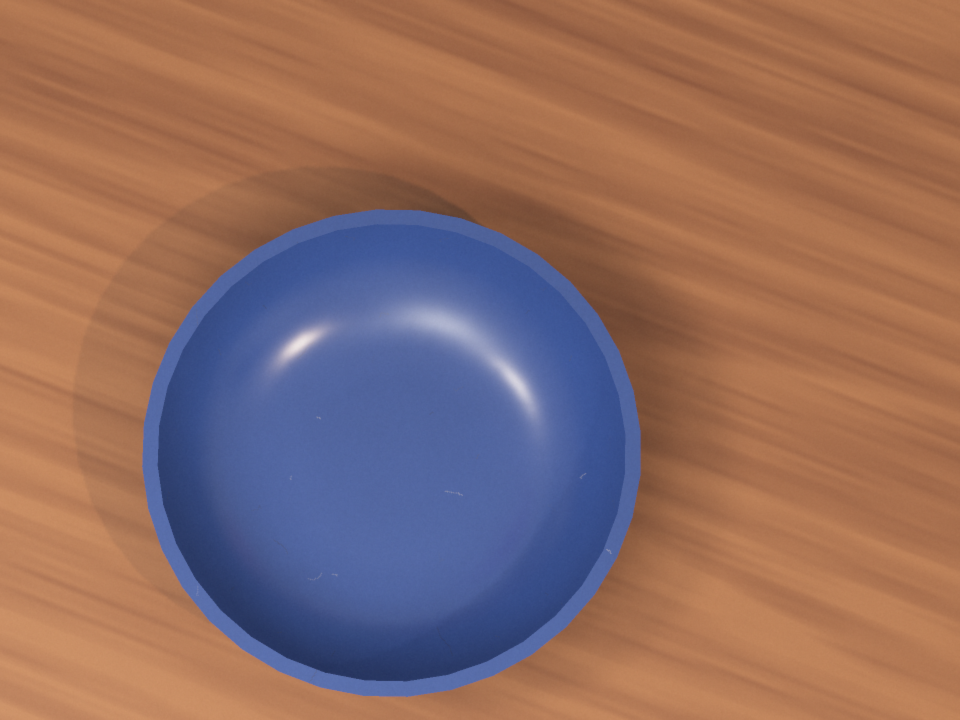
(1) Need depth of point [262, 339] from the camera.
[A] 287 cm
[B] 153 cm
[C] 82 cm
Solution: C
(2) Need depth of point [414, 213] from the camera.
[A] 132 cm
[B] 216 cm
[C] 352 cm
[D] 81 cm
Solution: D
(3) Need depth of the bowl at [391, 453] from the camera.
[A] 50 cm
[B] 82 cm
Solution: B
